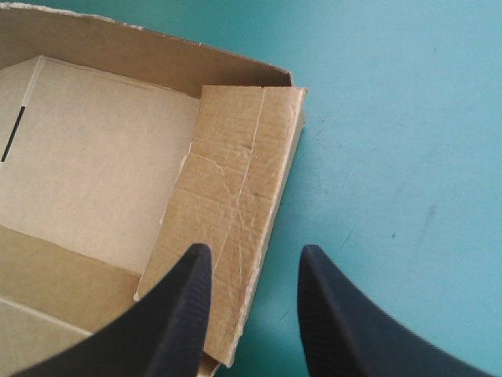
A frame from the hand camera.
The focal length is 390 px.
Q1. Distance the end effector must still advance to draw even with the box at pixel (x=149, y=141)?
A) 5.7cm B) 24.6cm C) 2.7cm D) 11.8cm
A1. B

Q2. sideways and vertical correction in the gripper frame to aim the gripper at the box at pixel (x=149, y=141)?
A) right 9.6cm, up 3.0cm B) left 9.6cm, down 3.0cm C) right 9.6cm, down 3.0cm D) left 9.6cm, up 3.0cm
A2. B

